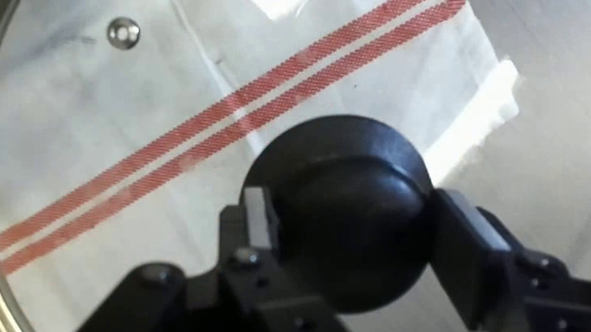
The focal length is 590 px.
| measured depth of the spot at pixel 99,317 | 103 mm |
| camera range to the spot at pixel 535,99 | 340 mm |
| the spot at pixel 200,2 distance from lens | 315 mm |
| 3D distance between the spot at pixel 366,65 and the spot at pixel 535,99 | 96 mm |
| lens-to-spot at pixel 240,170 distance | 339 mm |
